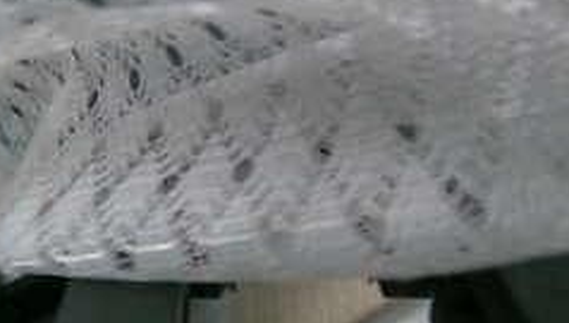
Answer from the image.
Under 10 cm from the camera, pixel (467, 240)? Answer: yes
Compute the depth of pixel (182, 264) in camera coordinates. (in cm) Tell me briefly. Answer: The camera depth at pixel (182, 264) is 6.3 cm.
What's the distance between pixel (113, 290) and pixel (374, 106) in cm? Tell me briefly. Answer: The 3D distance between pixel (113, 290) and pixel (374, 106) comes to 4.0 cm.
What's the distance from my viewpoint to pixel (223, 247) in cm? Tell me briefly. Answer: Pixel (223, 247) is at a depth of 6.4 cm.
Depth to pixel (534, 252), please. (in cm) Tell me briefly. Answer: The depth of pixel (534, 252) is 6.9 cm.
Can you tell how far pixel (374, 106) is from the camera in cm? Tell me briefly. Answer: Measured from the camera, pixel (374, 106) is 7.0 cm away.
